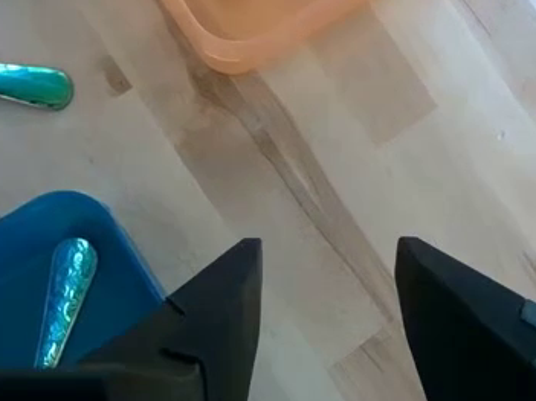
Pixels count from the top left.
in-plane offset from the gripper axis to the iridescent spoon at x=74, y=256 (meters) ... 0.112 to the left, then 0.056 down
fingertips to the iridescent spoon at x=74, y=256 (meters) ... 0.164
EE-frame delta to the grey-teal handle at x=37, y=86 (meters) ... 0.133 to the left, then 0.017 up, then 0.141 forward
